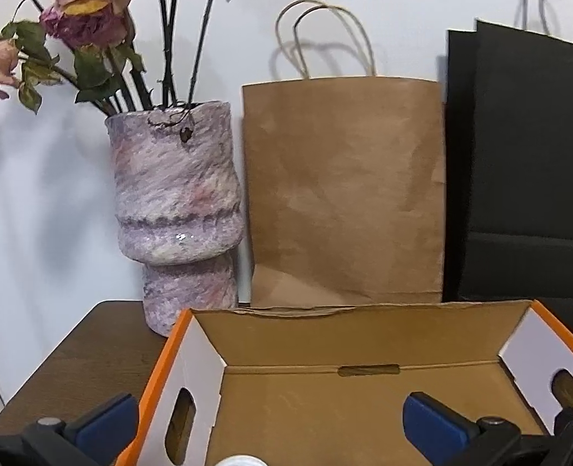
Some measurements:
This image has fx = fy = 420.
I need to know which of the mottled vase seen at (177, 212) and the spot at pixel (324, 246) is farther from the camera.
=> The spot at pixel (324, 246).
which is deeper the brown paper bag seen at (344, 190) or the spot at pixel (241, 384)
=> The brown paper bag seen at (344, 190).
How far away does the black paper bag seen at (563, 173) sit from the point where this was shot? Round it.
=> About 33 cm.
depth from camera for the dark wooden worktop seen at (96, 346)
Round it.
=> About 42 cm.
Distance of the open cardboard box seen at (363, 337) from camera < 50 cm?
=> Yes.
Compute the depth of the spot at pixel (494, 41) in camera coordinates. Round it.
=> About 31 cm.
